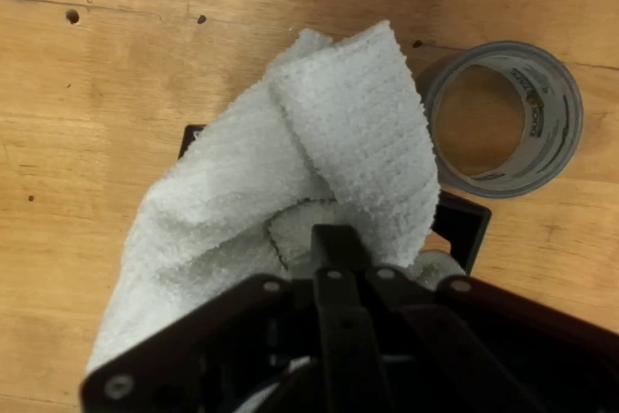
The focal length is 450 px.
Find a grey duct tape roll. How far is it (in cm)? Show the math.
Location: (539, 77)
Endpoints: (487, 44), (524, 193)
Size in the image = √((524 − 487)² + (193 − 44)²) = 154 px
Physical size ≈ 9.1 cm
Depth = focal length × physical size / size in the image = 450 × 9.1 / 154 = 26.6 cm
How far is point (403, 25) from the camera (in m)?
0.302
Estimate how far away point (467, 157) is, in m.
0.314
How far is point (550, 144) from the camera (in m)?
0.277
